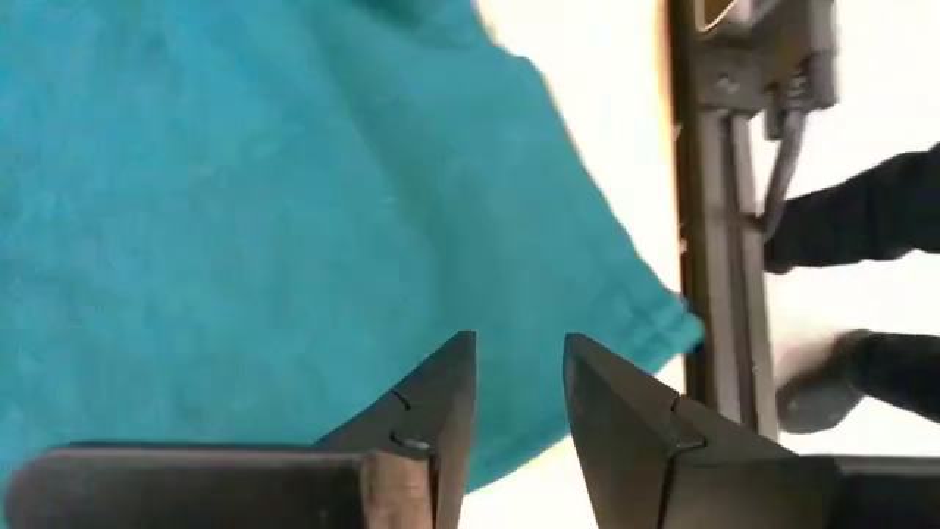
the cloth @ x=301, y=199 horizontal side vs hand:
left
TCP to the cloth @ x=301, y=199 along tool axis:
5.5 centimeters
